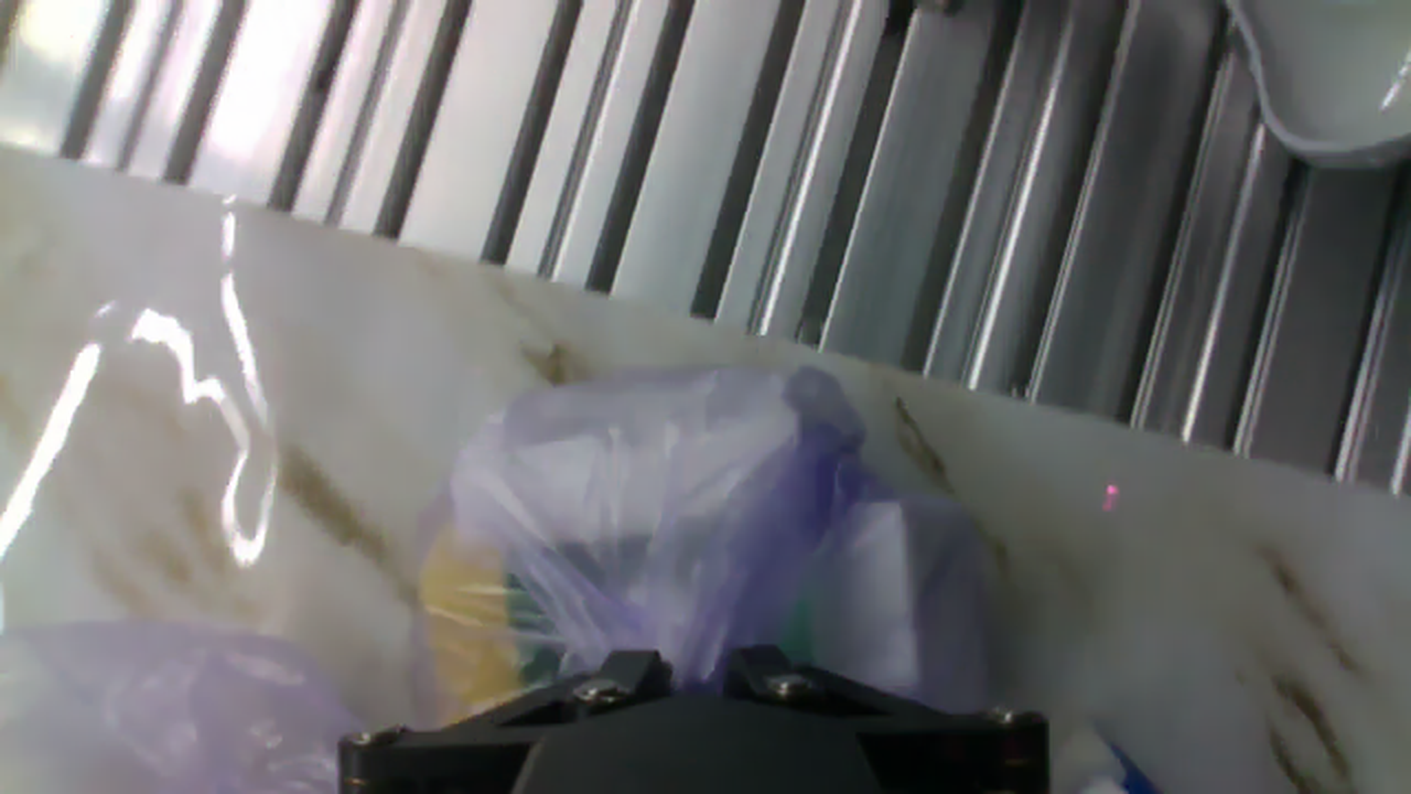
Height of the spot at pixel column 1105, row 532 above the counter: 0.0 cm
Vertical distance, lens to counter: 29.3 cm
